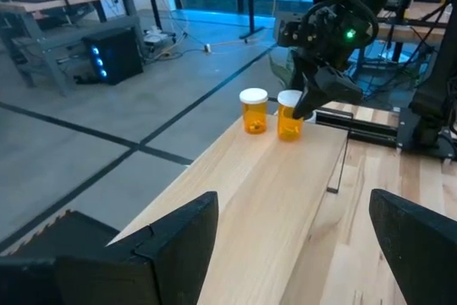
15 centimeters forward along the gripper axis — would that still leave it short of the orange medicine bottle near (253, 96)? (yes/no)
Yes.
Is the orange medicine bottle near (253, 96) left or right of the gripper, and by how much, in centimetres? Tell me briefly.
Close to 3.5 centimeters left.
